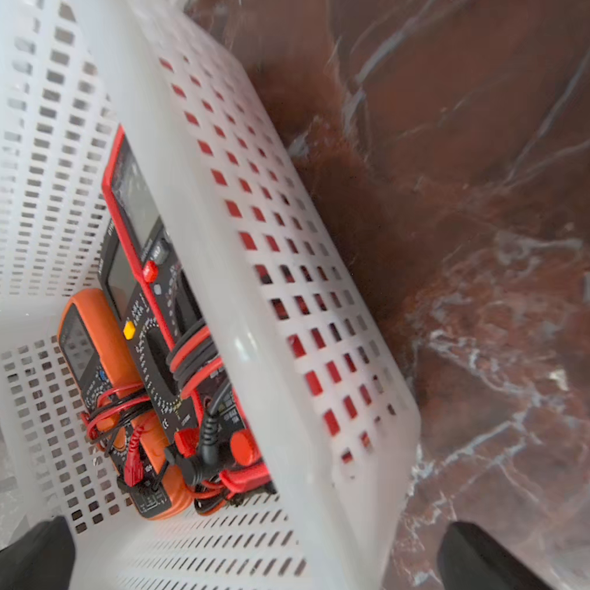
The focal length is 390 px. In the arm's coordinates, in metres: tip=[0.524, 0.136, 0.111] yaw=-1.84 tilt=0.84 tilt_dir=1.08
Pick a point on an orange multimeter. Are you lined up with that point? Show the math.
Orange multimeter: at (120, 419)
Going straight down, the gripper lands at: (394, 429)
Offset right in the picture ≈ -0.188 m
Offset up in the picture ≈ -0.073 m, ignoring height (the point only appears above the landing spot because of the viewpoint)
Picture right, in the arm's axes = (cos(yaw), sin(yaw)) = (cos(-1.84), sin(-1.84)) = (-0.266, -0.964)
Picture up, in the arm's axes = (-sin(yaw), cos(yaw)) = (0.964, -0.266)
Move = offset right * picture right + offset up * picture up = -0.188 * (-0.266, -0.964) + (-0.073) * (0.964, -0.266) = (-0.020, 0.201) m
New position = tip + move = (0.524, 0.136) + (-0.020, 0.201) = (0.504, 0.337) m
Distance to move = sqrt((-0.020)^2 + 0.201^2) = 0.202 m
Lined up (within 0.02 m)? 0.202 >= 0.02, so no
